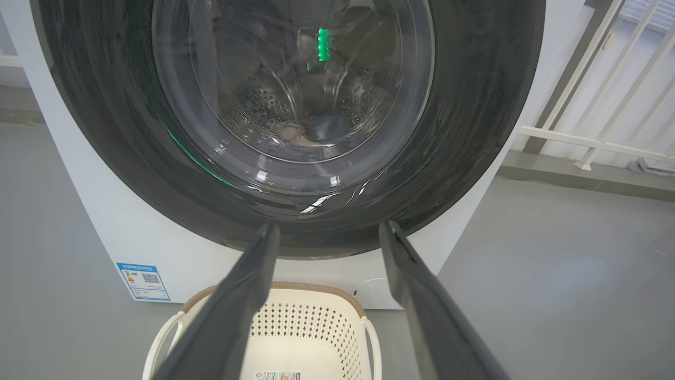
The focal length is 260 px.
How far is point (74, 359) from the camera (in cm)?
36.5
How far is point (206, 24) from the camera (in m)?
0.26
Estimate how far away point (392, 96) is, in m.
0.30
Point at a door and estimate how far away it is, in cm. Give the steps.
Pixel: (474, 132)
Edge pixels: (80, 129), (512, 129)
Apparent span = 512 - 80 = 432 px
Physical span ≈ 43.3 cm
Depth = focal length * physical span / apparent span = 260 * 43.3 / 432 = 26.1 cm
